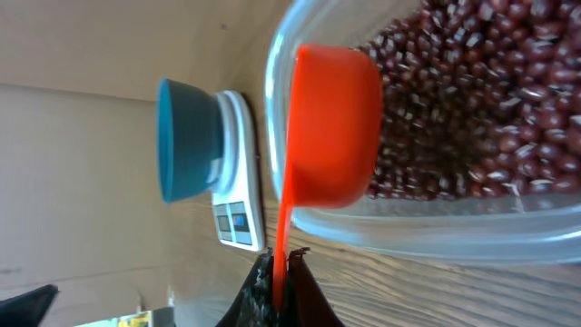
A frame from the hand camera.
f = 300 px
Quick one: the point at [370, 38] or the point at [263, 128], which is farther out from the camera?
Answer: point at [263, 128]
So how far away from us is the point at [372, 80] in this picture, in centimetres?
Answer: 9.4
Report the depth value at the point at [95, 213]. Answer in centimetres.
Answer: 101.4
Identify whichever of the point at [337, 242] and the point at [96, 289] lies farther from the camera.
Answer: point at [96, 289]
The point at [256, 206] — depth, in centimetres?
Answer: 35.6
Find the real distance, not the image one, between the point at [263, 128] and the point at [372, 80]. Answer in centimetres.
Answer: 27.2
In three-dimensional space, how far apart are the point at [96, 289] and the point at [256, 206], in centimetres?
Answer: 97.4
